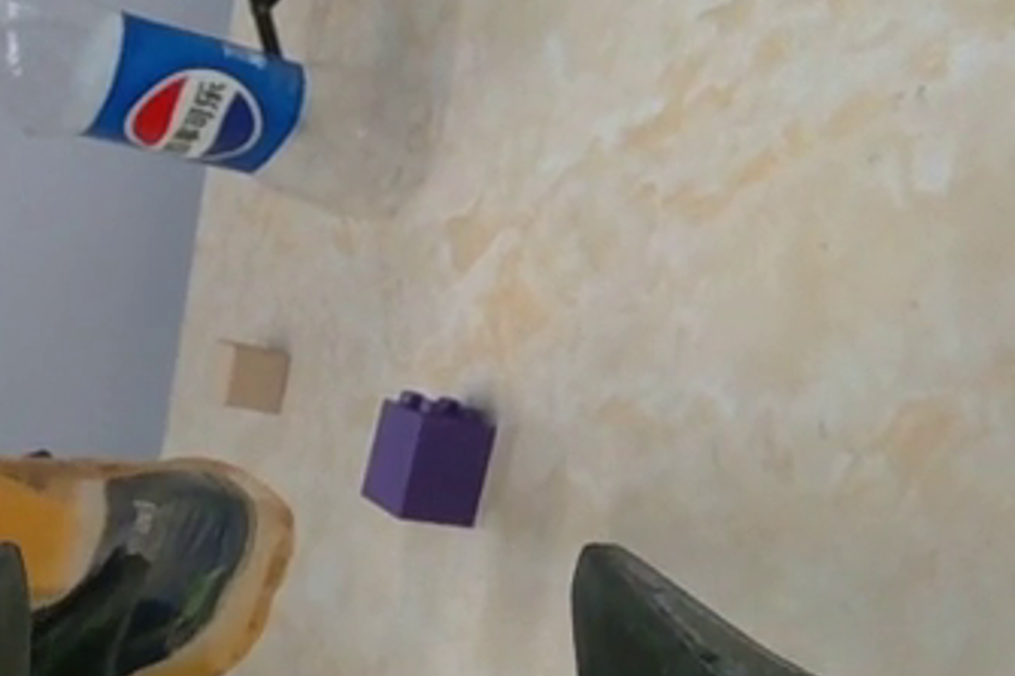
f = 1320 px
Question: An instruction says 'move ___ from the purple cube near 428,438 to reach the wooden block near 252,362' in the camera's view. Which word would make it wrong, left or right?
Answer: Right.

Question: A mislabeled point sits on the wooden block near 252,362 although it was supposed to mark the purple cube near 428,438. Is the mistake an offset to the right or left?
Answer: Left.

